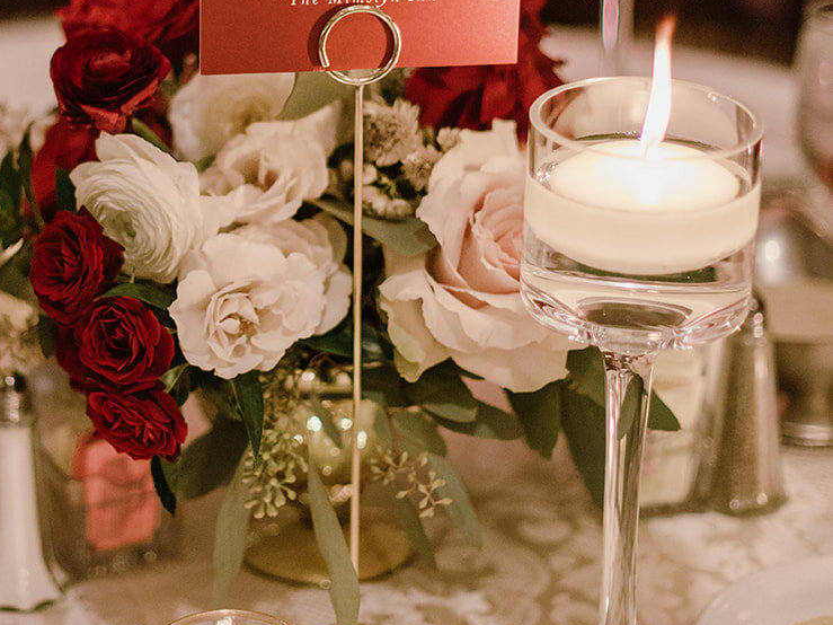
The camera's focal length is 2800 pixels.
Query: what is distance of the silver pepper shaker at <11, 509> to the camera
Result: about 108.9 centimetres
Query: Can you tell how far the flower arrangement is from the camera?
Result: about 100.3 centimetres
